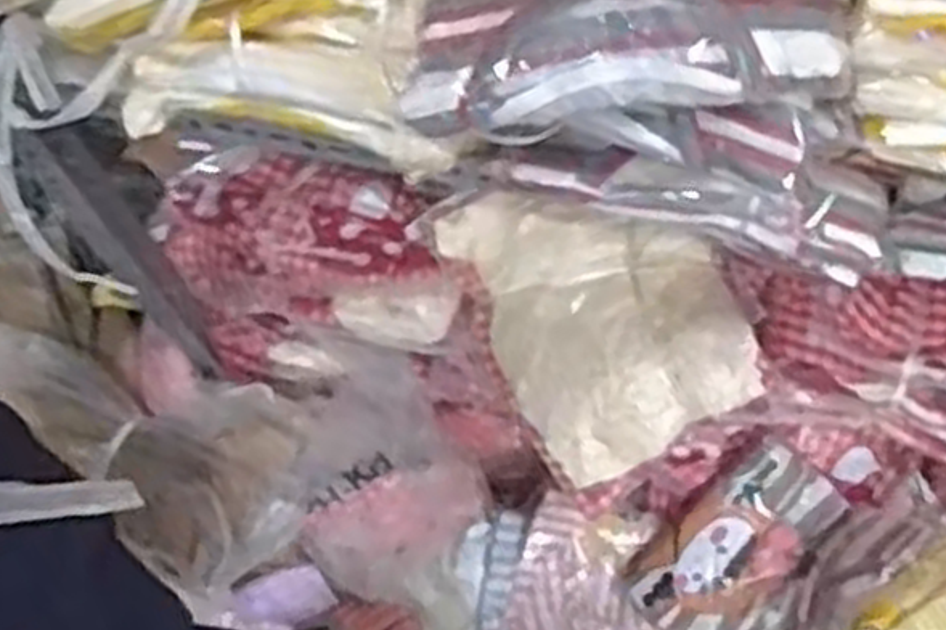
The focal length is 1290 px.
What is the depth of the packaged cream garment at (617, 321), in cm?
113.2
